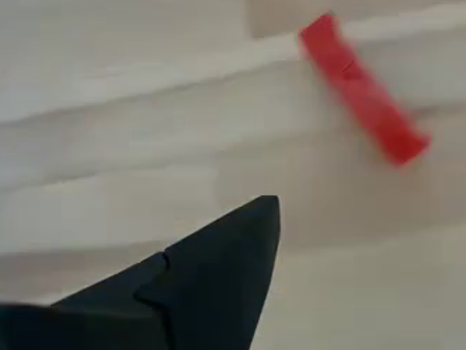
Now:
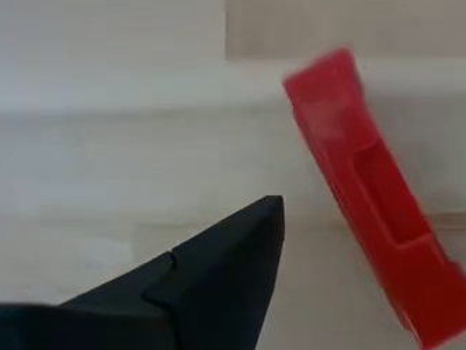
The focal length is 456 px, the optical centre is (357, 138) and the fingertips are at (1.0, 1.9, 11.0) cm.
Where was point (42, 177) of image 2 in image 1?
[142, 134]
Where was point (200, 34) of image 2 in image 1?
[230, 23]
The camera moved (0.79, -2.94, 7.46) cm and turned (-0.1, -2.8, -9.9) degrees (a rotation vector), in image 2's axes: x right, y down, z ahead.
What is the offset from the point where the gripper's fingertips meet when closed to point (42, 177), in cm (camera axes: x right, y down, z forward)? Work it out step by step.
Same point in image 1: (142, 134)
Lens distortion: small
Without the rotation = (142, 134) rotated by (0.1, 2.8, 9.9) degrees = (172, 99)
Parallax in x = 172 − 42 = 130 px
Pixels from centre = 172 − 357 = -185 px
Depth = (focal length × move right − pixels from centre × move ahead) ÷ parallax = (456 × 0.79 − (-185) × 7.46) ÷ 130 = (360.24 − (-1380.1)) ÷ 130 = 1740.34 ÷ 130 = 13.4 cm
Right of the camera ≈ -9.4 cm
Down from the camera ≈ 1.2 cm
From the fingertips = (right, down, depth) − fingertips = (-9.4, 1.2, 13.4) − (1.0, 1.9, 11.0) = (-10.4, -0.7, 2.4) cm
Between the fingers? no
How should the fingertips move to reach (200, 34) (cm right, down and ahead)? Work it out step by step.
Same point in image 1: (230, 23)
Lens distortion: small
Without the rotation = (230, 23) rotated by (0.1, 2.8, 9.9) degrees = (275, 5)
Parallax in x = 275 − 200 = 75 px
Pixels from centre = 275 − 357 = -82 px
Depth = (focal length × move right − pixels from centre × move ahead) ÷ parallax = (456 × 0.79 − (-82) × 7.46) ÷ 75 = (360.24 − (-611.72)) ÷ 75 = 971.96 ÷ 75 = 13.0 cm
Right of the camera = (x − centre x) × depth ÷ focal length = (200 − 357) × 13.0 ÷ 456 = -4.5 cm
Down from the camera = (y − centre y) × depth ÷ focal length = (34 − 138) × 13.0 ÷ 456 = -3.0 cm
From the fingertips = (right, down, depth) − fingertips = (-4.5, -3.0, 13.0) − (1.0, 1.9, 11.0) = (-5.5, -4.9, 2.0) cm
Between the fingers? no
